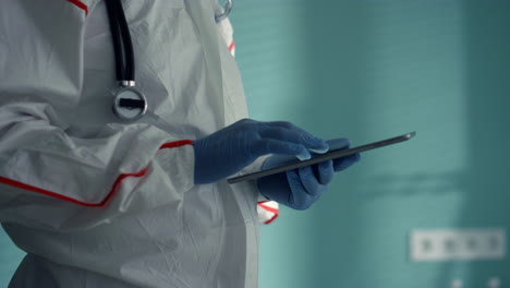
depth of point column 175, row 30
A rough figure will do. Answer in a sentence.
It's about 984 mm away.
what is distance of point column 199, row 236 to the camera
A rough figure will do. Answer in a sentence.
I'd estimate 919 mm.
Estimate how far from the lens the stethoscope chest piece is. A rough figure will do. Tell me briefly.
Roughly 912 mm from the viewpoint.
distance camera the tablet computer
A rough figure will do. Tell me briefly.
Maybe 901 mm.
